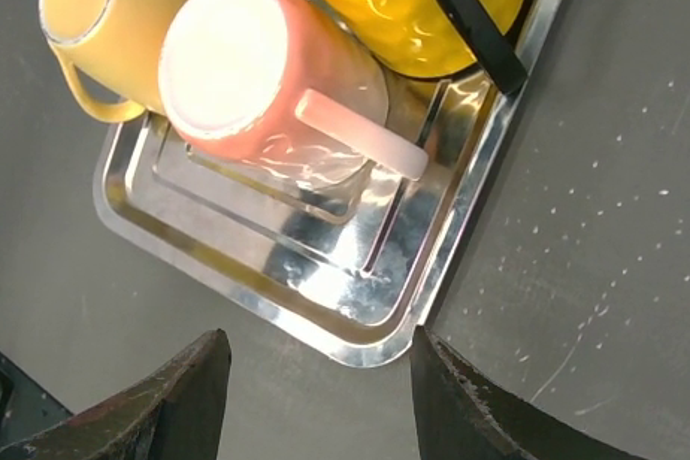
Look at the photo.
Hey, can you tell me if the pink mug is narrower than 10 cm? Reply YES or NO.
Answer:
YES
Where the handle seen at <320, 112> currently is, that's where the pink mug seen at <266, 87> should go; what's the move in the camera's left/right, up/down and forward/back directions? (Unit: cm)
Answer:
right: 2.2, down: 1.0, forward: 0.3
